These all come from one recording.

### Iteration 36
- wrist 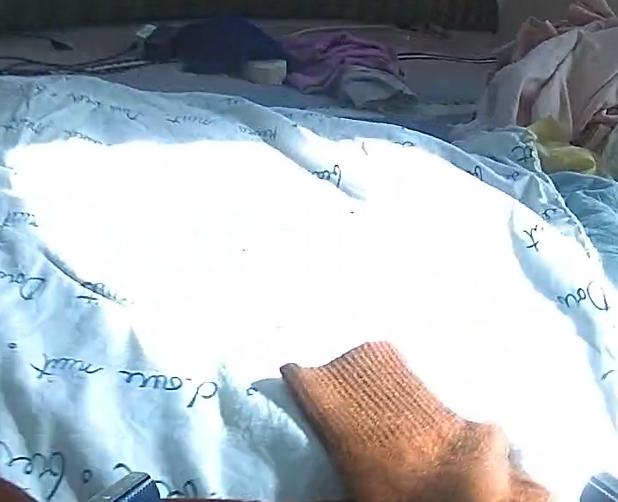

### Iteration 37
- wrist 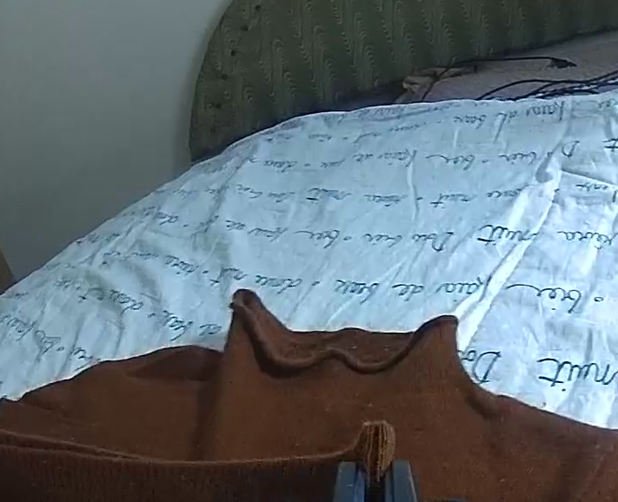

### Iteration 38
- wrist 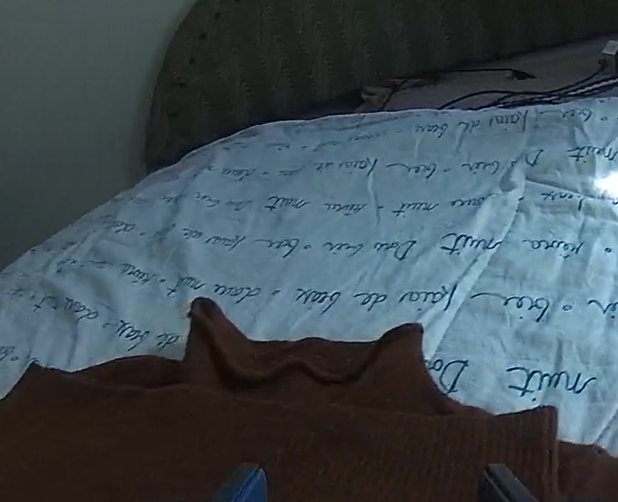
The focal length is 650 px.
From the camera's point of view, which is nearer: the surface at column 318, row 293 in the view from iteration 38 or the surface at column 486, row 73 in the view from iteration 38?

The surface at column 318, row 293 in the view from iteration 38.

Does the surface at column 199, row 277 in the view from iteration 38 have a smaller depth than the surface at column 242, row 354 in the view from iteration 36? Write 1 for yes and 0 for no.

0

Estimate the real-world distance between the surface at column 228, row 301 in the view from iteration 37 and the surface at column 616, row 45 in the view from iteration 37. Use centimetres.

Approx. 96.0 cm.

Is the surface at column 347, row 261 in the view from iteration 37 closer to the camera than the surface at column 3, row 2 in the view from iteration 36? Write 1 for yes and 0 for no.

1

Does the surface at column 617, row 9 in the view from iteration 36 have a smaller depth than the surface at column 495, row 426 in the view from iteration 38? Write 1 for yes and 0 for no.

0

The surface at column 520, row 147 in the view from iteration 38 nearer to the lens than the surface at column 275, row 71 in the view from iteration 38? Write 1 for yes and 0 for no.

1

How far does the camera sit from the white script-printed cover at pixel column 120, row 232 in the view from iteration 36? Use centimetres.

Approx. 41.5 cm.

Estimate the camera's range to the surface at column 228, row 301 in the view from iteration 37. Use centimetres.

Approx. 50.9 cm.

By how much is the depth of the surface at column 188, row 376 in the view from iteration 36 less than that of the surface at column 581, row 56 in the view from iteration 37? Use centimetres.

79.1 cm.

